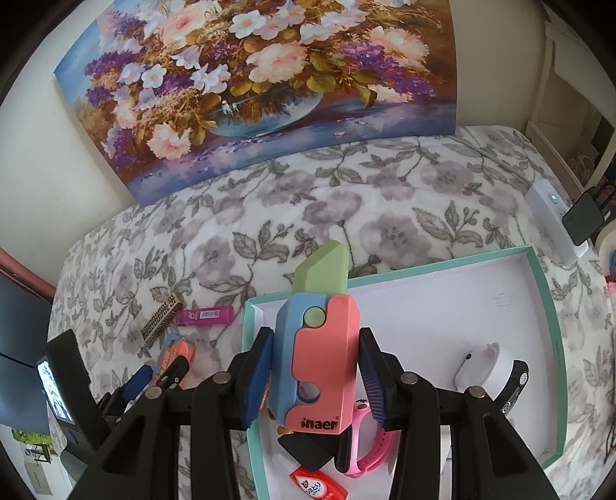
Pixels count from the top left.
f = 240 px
[request] The pink watch seen at (369, 457) — depth?
A) 13.9 centimeters
B) 23.6 centimeters
[reply] A)
[request] For this image, determine the depth of the point at (188, 319).
A) 24.2 centimeters
B) 38.3 centimeters
[reply] A)
[request] Which has the larger depth value, the point at (338, 121) or the point at (511, 234)?
A) the point at (338, 121)
B) the point at (511, 234)
[reply] A)
[request] how far away is the point at (178, 93) from the camera in this shot
A) 5.0 centimeters
B) 46.7 centimeters
C) 10.6 centimeters
D) 22.2 centimeters
[reply] D)
